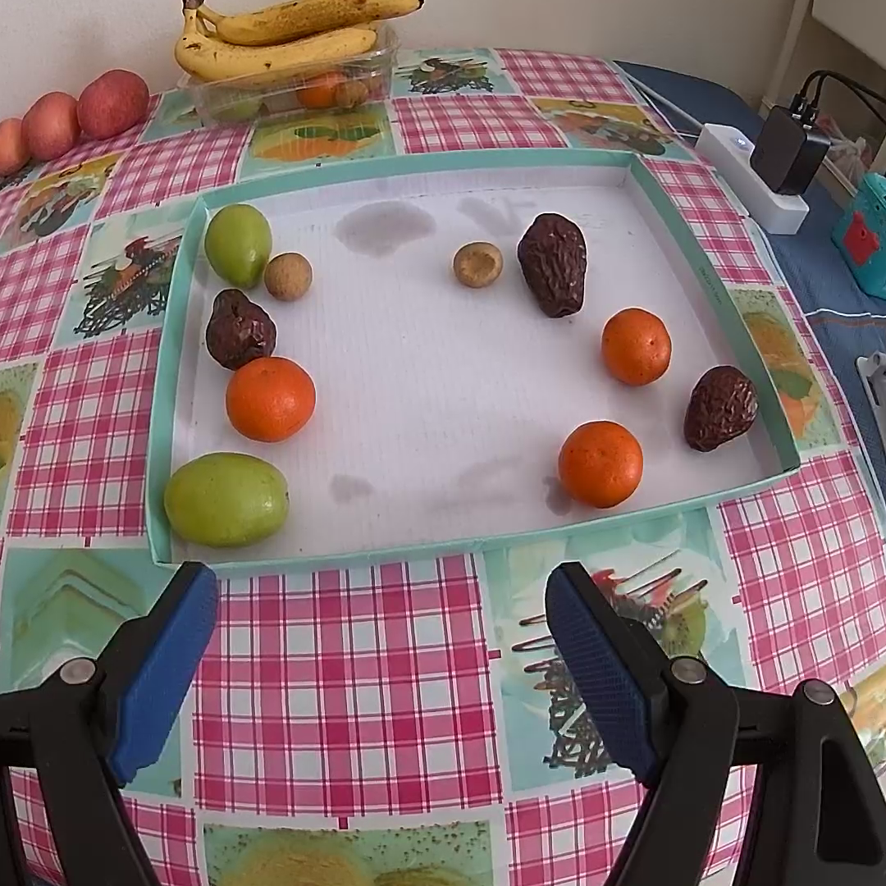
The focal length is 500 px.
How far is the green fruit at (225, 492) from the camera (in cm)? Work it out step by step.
Real span ≈ 3.7 cm
Endpoints: (225, 452), (225, 546)
Span in pixels = 546 − 452 = 94 px
Distance from the camera = focal length × real span / span in pixels = 500 × 3.7 / 94 = 19.7 cm
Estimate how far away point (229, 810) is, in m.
0.15
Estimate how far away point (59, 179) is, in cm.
36.8
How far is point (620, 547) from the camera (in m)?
0.20
